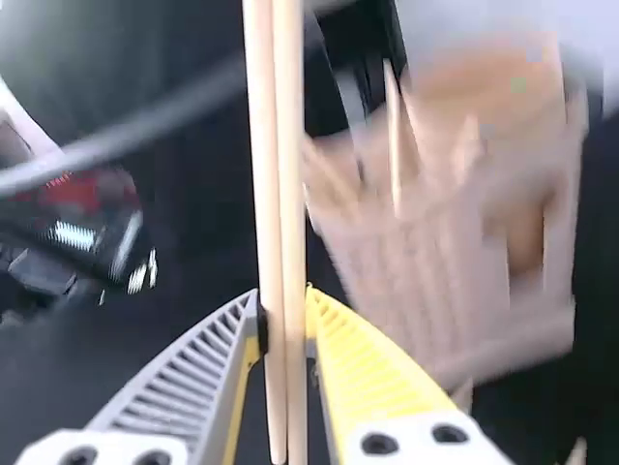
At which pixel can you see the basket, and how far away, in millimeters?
(456,263), 251 millimeters

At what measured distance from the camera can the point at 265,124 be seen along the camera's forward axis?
0.109 m

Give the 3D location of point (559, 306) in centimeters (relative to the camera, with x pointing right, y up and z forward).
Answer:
(16.9, -5.2, 28.7)

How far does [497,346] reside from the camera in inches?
11.56

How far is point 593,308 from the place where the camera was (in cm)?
32.5

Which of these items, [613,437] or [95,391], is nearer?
[613,437]

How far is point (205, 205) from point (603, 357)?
398 millimetres

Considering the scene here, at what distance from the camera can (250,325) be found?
0.111 meters

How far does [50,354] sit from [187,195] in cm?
23.0

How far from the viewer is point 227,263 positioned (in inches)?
20.30

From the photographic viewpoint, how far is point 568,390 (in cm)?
28.8

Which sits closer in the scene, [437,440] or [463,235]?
[437,440]

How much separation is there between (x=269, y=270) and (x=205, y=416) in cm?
4.8

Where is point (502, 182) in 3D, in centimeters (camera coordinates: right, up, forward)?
(10.7, 2.3, 23.2)

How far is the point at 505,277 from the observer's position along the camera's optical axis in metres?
0.265

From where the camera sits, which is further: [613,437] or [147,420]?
[613,437]

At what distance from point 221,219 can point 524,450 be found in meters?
0.374

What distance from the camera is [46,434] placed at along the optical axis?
0.399 m
